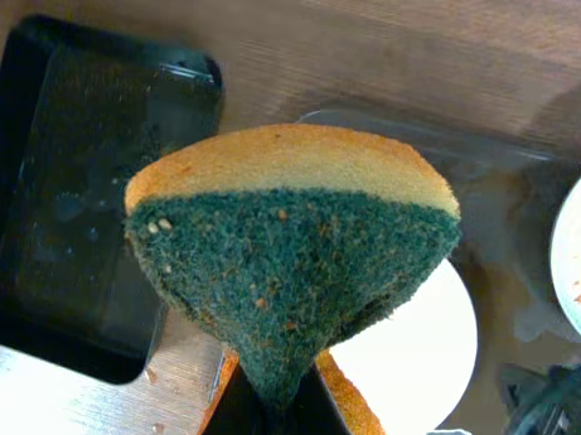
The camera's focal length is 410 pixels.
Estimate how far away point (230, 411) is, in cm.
6.6
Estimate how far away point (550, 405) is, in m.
0.215
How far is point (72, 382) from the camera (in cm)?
37.2
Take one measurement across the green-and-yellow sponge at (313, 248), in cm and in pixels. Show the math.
Physical size ≈ 4.9 cm
Edges: (207, 139), (381, 319)
Apparent size = sqrt((381 - 207)^2 + (319 - 139)^2) = 250 px
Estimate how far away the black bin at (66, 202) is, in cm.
34.1
